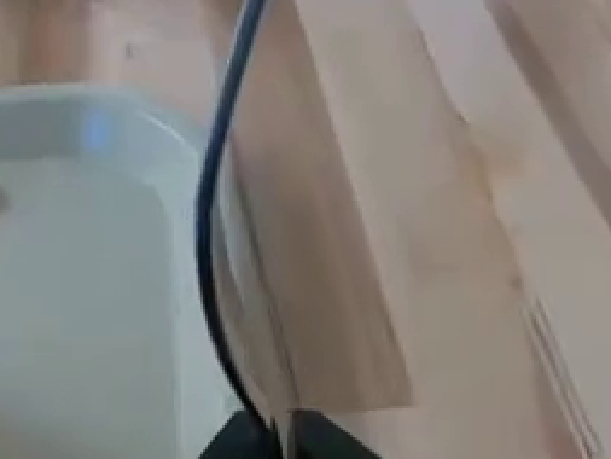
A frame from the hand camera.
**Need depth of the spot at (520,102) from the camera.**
Approximately 34.9 cm

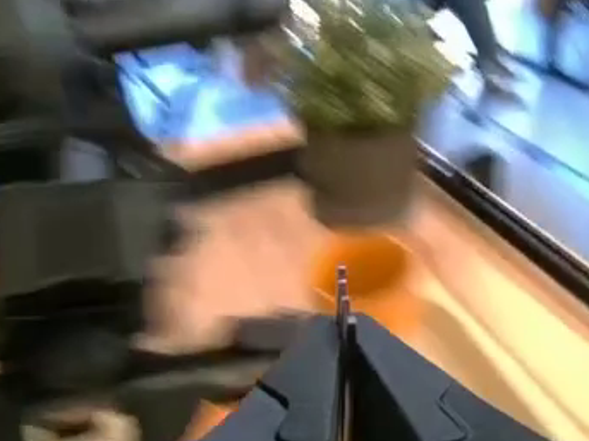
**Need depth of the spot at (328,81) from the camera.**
Approximately 50.9 cm

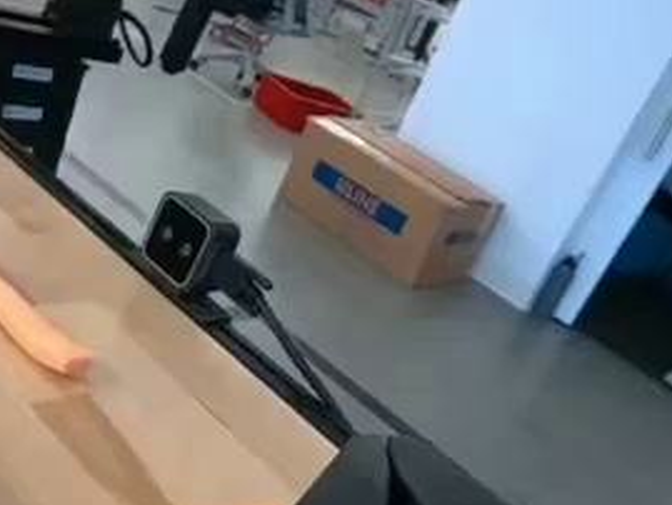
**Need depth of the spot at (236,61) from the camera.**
Approximately 426.6 cm

